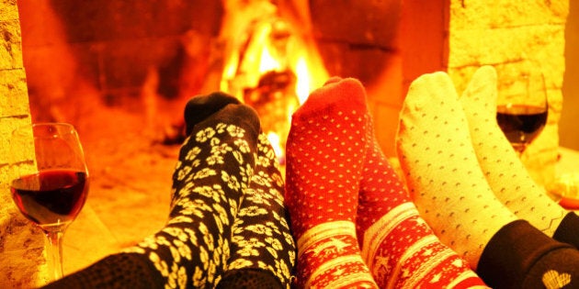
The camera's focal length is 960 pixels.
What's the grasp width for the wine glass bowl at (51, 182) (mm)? About 81 mm.
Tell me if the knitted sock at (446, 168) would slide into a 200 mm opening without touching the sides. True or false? True.
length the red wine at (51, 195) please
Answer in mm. About 76 mm.
